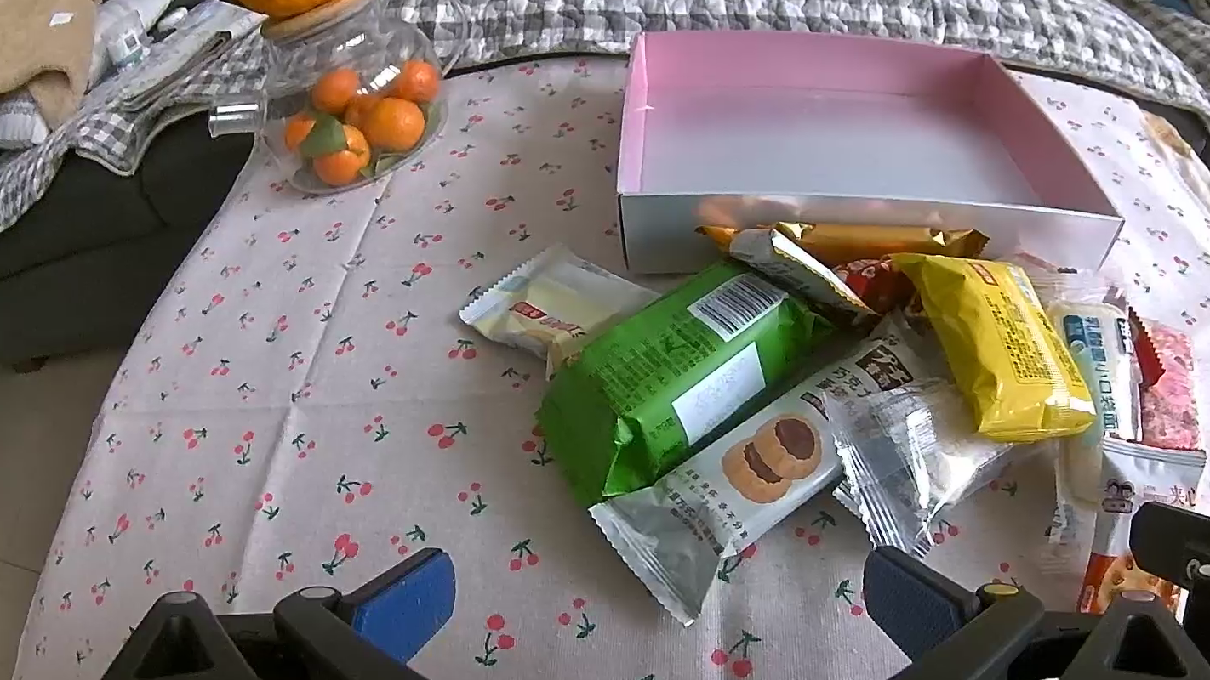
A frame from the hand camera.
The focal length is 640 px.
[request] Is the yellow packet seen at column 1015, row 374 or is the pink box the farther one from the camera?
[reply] The pink box
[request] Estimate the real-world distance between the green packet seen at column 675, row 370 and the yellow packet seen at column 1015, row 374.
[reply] 11.3cm
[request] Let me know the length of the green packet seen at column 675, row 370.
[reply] 10.1cm
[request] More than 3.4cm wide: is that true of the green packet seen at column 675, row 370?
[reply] Yep
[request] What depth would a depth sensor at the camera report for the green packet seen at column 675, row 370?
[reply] 21.0cm
